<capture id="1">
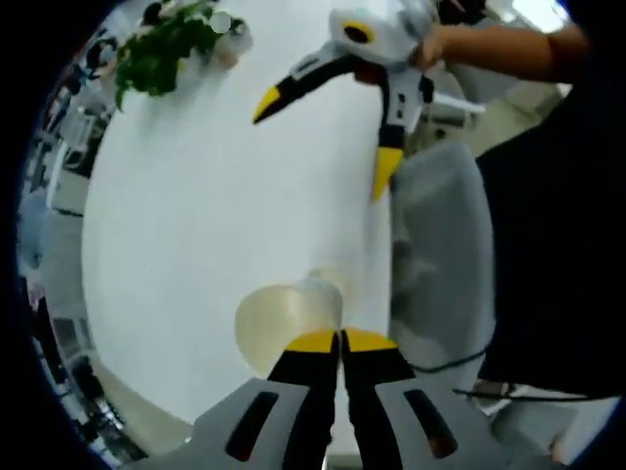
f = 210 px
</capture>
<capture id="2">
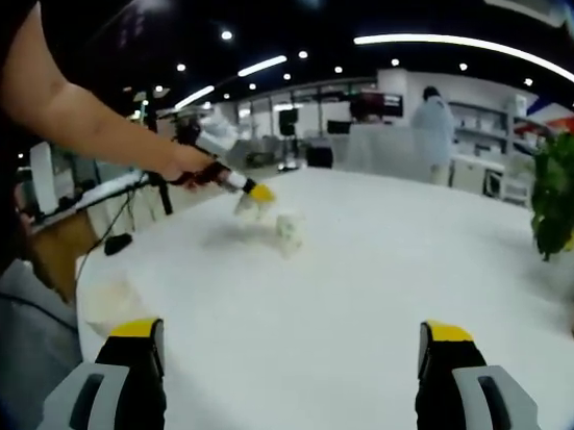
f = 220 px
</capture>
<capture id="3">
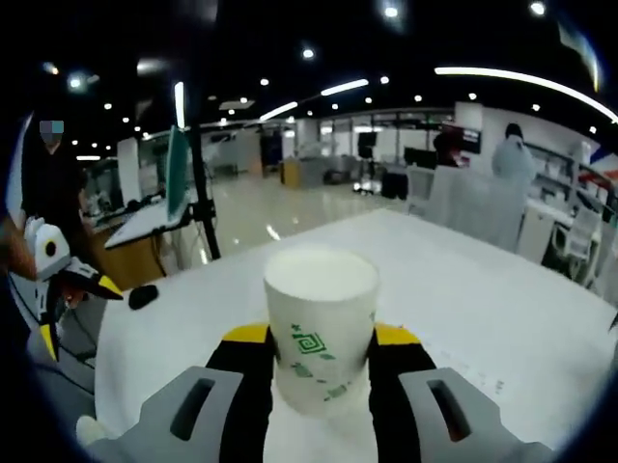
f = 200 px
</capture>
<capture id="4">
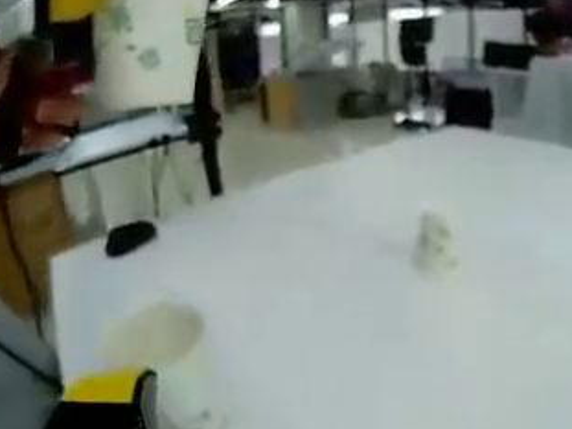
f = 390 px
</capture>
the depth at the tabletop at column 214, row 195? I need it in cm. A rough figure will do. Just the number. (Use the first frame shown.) 37
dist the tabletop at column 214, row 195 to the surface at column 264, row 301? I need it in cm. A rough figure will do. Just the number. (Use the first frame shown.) 36
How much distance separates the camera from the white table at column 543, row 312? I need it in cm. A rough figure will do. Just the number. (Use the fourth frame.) 32
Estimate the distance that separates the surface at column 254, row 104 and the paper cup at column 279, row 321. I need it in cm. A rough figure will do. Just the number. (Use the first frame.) 49
